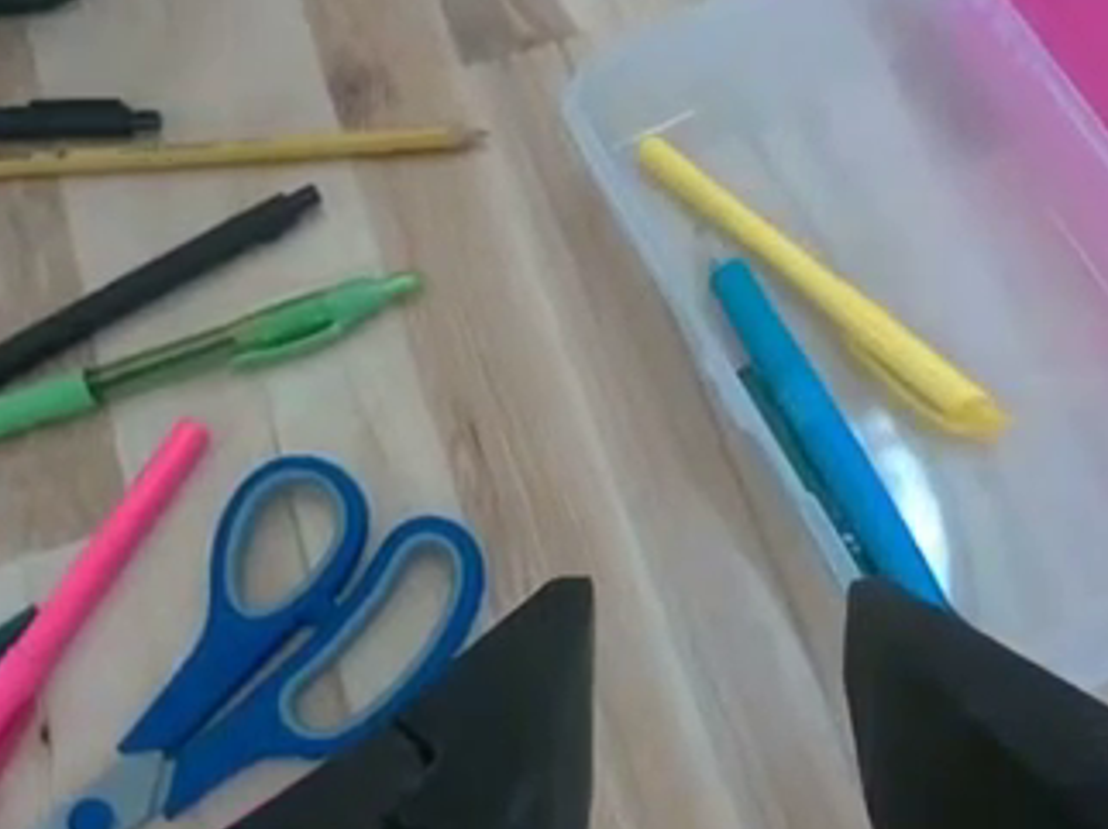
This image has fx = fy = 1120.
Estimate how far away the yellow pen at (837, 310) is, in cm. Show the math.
Real span ≈ 13.5 cm
Edge pixels: (641, 153), (993, 435)
Span in the image = √((993 − 641)² + (435 − 153)²) = 451 px
Depth = focal length × real span ÷ span in the image = 1120 × 13.5 ÷ 451 = 33.5 cm
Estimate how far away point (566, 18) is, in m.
0.37
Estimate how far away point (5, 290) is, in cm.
33.2
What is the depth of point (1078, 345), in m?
0.33
